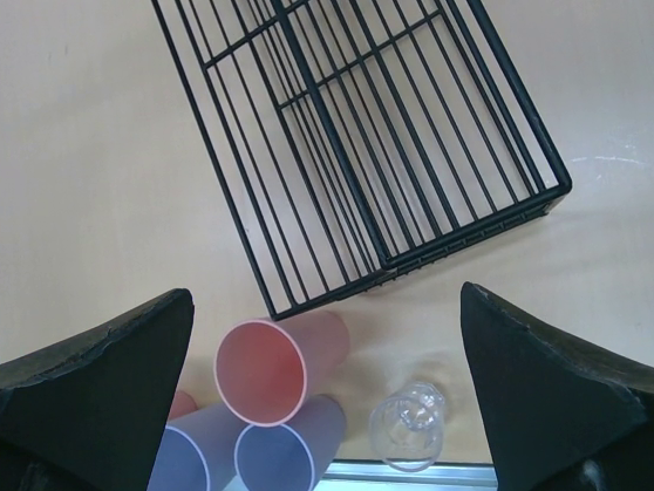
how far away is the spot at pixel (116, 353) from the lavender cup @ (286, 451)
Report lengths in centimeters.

39 centimeters

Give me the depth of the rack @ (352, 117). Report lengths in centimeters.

47 centimeters

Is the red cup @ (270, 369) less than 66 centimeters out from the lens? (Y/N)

Y

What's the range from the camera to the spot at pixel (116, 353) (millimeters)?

101 millimeters

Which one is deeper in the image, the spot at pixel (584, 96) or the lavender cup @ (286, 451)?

The lavender cup @ (286, 451)

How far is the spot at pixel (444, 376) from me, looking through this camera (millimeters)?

439 millimeters

